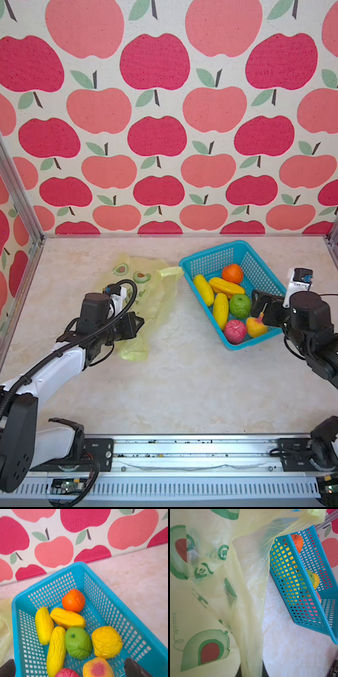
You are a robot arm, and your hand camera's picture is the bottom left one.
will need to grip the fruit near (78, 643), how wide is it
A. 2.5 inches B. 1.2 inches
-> A.
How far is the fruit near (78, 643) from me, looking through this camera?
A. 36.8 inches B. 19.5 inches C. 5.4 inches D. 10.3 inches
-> D.
